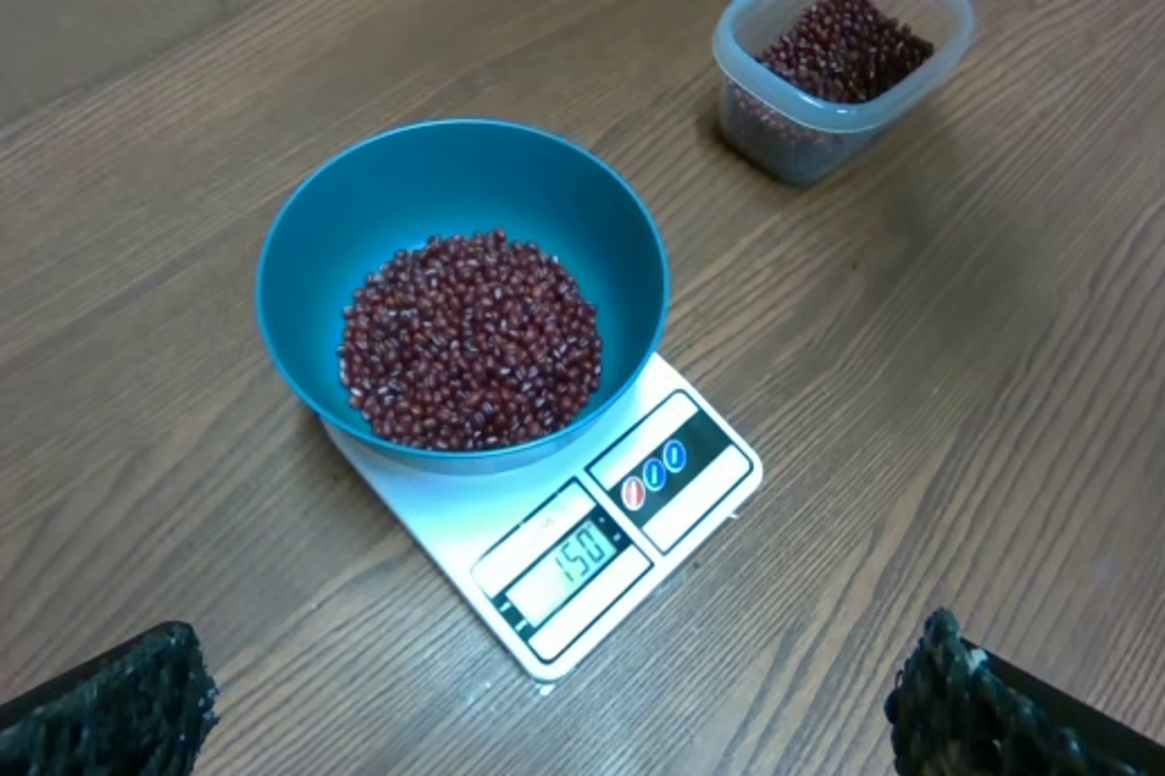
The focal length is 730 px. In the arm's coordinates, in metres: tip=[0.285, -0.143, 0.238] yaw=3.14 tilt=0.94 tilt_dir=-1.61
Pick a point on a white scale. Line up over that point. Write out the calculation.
White scale: pixel (556, 536)
Where the gripper would land: (533, 751)
Offset right in the image ≈ 0.008 m
Offset up in the image ≈ 0.089 m
Image right, in the arm's axes = (cos(yaw), sin(yaw)) = (cos(3.14), sin(3.14)) = (-1.000, 0.002)
Image up, in the arm's axes = (-sin(yaw), cos(yaw)) = (-0.002, -1.000)
Move = offset right × image right + offset up × image up = 0.008 × (-1.000, 0.002) + 0.089 × (-0.002, -1.000) = (-0.008, -0.089) m
Goal = tip + move = (0.285, -0.143) + (-0.008, -0.089) = (0.277, -0.232) m
Length of the move = √((-0.008)² + (-0.089)²) = 0.089 m
Lined up before moving (within 0.02 m)? 0.089 ≥ 0.02, so no
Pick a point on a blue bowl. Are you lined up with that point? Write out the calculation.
Blue bowl: pixel (446, 178)
Where the gripper would land: (533, 751)
Offset right in the image ≈ -0.050 m
Offset up in the image ≈ 0.247 m
Image right, in the arm's axes = (cos(yaw), sin(yaw)) = (cos(3.14), sin(3.14)) = (-1.000, 0.002)
Image up, in the arm's axes = (-sin(yaw), cos(yaw)) = (-0.002, -1.000)
Move = offset right × image right + offset up × image up = -0.050 × (-1.000, 0.002) + 0.247 × (-0.002, -1.000) = (0.050, -0.247) m
Goal = tip + move = (0.285, -0.143) + (0.050, -0.247) = (0.335, -0.390) m
Length of the move = √(0.050² + (-0.247)²) = 0.252 m
Lined up (within 0.02 m)? 0.252 ≥ 0.02, so no
